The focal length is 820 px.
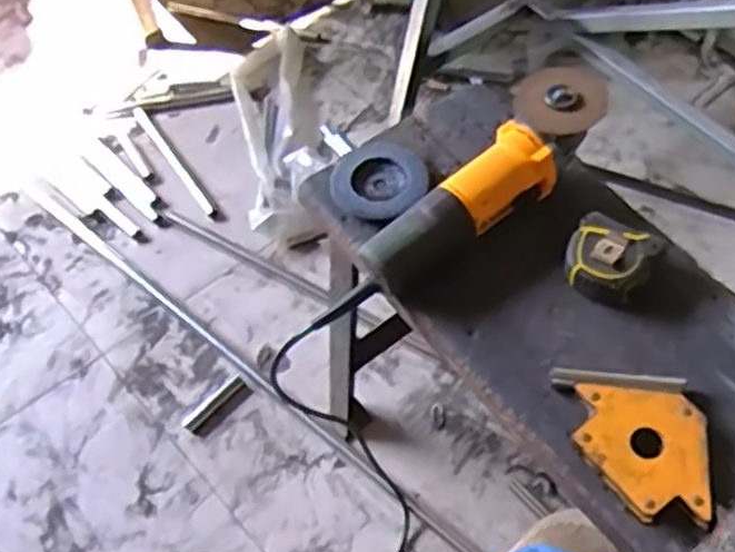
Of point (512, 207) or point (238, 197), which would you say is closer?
point (512, 207)

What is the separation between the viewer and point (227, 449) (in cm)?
111.0

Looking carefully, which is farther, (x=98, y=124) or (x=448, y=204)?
(x=98, y=124)

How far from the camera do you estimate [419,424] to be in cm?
110.5

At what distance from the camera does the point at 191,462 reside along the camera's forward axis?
3.624ft

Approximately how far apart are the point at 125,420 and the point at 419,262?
1.883ft

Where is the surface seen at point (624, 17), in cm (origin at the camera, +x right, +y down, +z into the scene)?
(35.0, -35.2, 109.3)

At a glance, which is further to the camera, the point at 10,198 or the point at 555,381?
the point at 10,198

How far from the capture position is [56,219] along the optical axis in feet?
4.299

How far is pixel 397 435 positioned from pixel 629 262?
0.489m

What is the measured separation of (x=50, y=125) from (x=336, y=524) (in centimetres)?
80.6

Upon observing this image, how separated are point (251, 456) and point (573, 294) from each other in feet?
1.791

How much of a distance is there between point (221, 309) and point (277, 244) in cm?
12.7

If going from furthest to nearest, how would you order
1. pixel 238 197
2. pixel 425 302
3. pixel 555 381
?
pixel 238 197 > pixel 425 302 > pixel 555 381

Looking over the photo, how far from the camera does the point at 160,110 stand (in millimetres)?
1432

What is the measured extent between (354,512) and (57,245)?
0.614 m

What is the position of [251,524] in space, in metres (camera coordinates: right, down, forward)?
(-0.143, 0.315, 1.050)

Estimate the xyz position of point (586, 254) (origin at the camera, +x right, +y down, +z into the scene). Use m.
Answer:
(0.200, -0.020, 0.726)

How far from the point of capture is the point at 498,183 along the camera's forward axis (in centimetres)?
75.3

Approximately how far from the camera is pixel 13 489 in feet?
3.598

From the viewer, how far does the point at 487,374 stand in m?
0.715

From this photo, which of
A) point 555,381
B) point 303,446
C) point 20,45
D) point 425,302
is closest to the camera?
point 555,381

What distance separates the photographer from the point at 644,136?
53.46 inches
